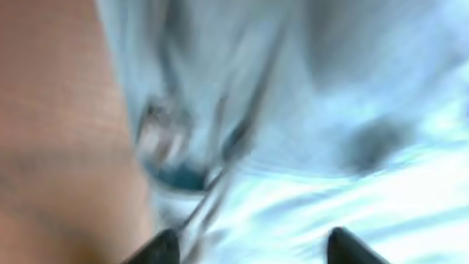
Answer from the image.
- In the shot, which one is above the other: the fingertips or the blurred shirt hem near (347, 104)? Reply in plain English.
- In the shot, the blurred shirt hem near (347, 104) is above the fingertips.
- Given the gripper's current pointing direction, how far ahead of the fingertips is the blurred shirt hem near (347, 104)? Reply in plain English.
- The approach-axis offset between the TCP and the blurred shirt hem near (347, 104) is 78 mm.
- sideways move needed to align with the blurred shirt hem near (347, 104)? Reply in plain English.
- In the left-right direction, the blurred shirt hem near (347, 104) is displaced from the claw by 48 mm right.
